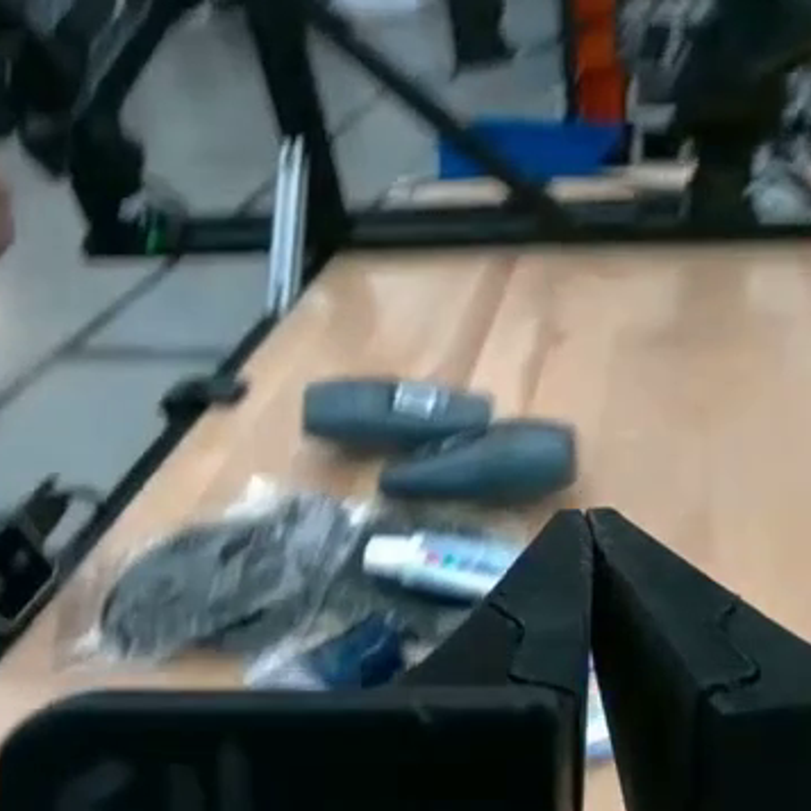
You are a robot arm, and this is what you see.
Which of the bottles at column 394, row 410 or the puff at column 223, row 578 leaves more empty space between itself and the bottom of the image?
the bottles
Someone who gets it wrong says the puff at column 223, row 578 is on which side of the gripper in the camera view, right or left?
right
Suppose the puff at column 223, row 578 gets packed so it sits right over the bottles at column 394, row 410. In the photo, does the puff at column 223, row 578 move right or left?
right
